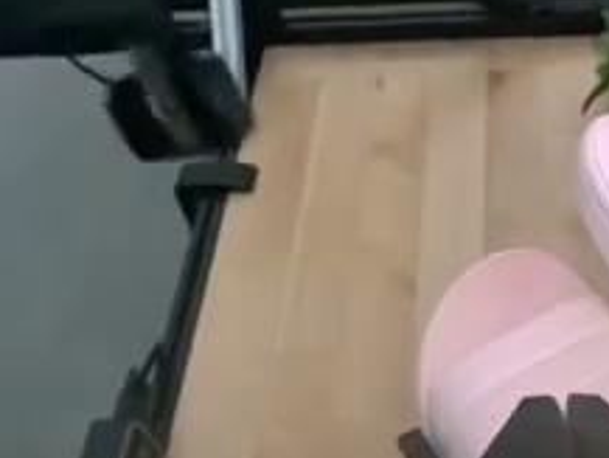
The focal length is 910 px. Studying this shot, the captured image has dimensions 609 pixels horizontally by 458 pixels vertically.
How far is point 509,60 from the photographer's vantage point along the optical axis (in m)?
0.771

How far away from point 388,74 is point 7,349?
1.188 metres

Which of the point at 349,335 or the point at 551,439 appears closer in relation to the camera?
the point at 551,439

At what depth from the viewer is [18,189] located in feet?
6.704

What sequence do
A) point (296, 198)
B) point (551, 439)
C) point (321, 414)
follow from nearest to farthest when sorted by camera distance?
point (551, 439) → point (321, 414) → point (296, 198)

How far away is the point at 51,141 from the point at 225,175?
1.481 meters

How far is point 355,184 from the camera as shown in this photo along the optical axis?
713 mm

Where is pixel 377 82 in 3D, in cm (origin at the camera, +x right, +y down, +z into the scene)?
(6.6, -12.5, 78.6)

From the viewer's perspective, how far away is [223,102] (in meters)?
0.358

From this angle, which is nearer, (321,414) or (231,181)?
(321,414)

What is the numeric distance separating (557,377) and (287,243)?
370 millimetres

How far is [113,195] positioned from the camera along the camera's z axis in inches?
78.02

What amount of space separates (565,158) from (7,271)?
143.6 cm

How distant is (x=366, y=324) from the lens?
2.045ft

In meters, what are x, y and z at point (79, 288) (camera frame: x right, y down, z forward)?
(-0.409, 0.114, 1.821)

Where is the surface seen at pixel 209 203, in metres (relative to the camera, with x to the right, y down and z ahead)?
(-0.069, -0.019, 0.733)

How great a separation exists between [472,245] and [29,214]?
1.499 m

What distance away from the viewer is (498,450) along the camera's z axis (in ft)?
0.271

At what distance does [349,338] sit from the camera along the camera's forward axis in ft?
2.027

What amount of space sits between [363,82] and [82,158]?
138.8 cm

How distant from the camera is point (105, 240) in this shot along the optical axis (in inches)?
74.52

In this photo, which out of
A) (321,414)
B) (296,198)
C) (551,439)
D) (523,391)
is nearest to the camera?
(551,439)

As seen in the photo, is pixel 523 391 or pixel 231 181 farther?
pixel 231 181
